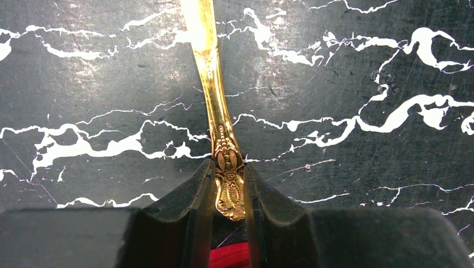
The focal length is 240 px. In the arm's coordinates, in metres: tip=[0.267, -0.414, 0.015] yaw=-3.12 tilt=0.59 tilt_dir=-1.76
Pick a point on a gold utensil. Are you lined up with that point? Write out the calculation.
Gold utensil: at (222, 149)
Going straight down, the gripper lands at: (228, 164)
Gap right in the image ≈ -0.004 m
Gap up in the image ≈ 0.010 m
Image right, in the arm's axes = (cos(yaw), sin(yaw)) = (cos(-3.12), sin(-3.12)) = (-1.000, -0.022)
Image up, in the arm's axes = (-sin(yaw), cos(yaw)) = (0.022, -1.000)
Move = gap right · image right + gap up · image up = -0.004 · (-1.000, -0.022) + 0.010 · (0.022, -1.000) = (0.004, -0.010) m
Target = tip + move = (0.267, -0.414) + (0.004, -0.010) = (0.271, -0.424) m
Length of the move = √(0.004² + (-0.010)²) = 0.011 m
Lined up (within 0.02 m)? 0.011 < 0.02, so yes
